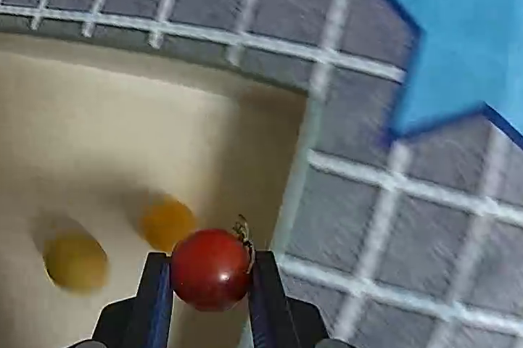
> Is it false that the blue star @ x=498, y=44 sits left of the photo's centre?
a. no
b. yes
b. yes
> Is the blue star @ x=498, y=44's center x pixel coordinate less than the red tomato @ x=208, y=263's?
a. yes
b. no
b. no
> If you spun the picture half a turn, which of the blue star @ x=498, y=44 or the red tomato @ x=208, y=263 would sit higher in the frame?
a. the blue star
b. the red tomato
b. the red tomato
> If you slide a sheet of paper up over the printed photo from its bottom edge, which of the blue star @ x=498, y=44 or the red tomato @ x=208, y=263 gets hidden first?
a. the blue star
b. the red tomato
b. the red tomato
